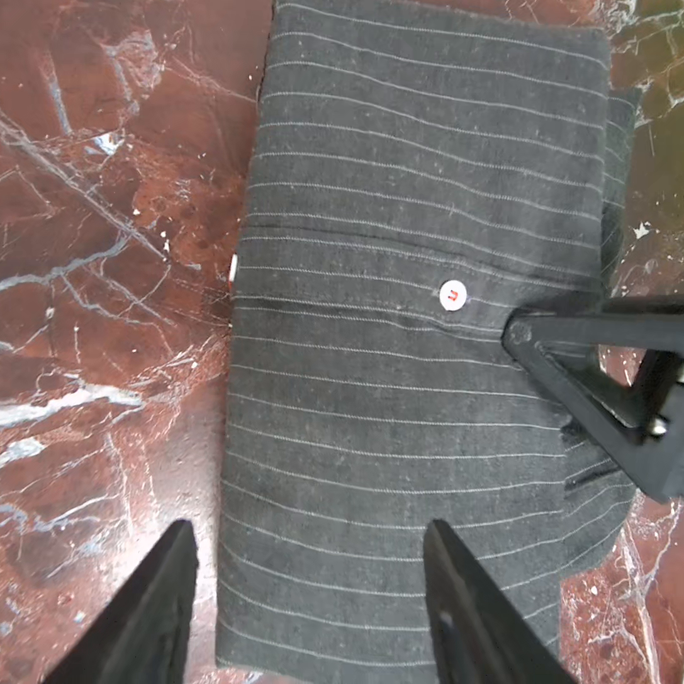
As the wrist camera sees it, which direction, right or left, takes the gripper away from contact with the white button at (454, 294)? left
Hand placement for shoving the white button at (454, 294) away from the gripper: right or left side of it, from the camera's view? left
